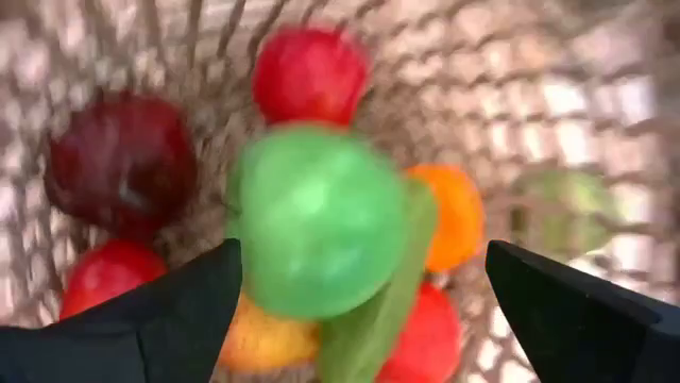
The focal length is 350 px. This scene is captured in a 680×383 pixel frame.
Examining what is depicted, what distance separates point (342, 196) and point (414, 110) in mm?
159

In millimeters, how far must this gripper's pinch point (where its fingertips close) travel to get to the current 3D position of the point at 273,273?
41

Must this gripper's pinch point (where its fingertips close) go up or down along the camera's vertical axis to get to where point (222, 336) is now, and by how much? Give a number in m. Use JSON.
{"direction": "down", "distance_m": 0.020}

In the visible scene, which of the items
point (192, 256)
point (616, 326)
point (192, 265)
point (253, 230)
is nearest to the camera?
point (616, 326)

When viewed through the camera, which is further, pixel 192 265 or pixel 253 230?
pixel 253 230

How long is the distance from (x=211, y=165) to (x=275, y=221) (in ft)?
0.491

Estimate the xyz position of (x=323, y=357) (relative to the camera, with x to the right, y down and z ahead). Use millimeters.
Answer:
(-7, 85, 177)

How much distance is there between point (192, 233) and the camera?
24.5 cm

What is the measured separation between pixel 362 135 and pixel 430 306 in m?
0.138

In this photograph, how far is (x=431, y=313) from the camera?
202 millimetres

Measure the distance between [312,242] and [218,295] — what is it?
47mm

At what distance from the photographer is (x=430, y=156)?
0.271 meters

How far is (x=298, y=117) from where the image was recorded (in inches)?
8.43

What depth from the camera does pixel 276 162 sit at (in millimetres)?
135

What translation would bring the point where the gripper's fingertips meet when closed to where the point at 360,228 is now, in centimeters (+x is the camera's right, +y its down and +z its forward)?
(-0.2, -0.5, 2.4)

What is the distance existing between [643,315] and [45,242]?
0.266 m

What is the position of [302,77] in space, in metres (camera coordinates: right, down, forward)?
(-0.021, -0.070, 0.207)

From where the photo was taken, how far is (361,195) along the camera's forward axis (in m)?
0.136

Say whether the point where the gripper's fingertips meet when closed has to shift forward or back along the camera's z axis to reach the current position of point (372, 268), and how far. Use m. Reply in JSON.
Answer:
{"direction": "forward", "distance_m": 0.029}

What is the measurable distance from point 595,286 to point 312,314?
0.096 metres

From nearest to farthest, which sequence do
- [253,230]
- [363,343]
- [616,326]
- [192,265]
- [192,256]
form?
[616,326], [192,265], [253,230], [363,343], [192,256]

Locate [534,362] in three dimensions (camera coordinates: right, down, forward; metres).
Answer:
(0.050, 0.042, 0.086)

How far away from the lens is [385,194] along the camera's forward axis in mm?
142

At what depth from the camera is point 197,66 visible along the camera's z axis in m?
0.247

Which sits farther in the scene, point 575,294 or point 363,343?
point 363,343

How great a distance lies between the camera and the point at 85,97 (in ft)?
0.632

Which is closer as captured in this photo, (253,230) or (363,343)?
(253,230)
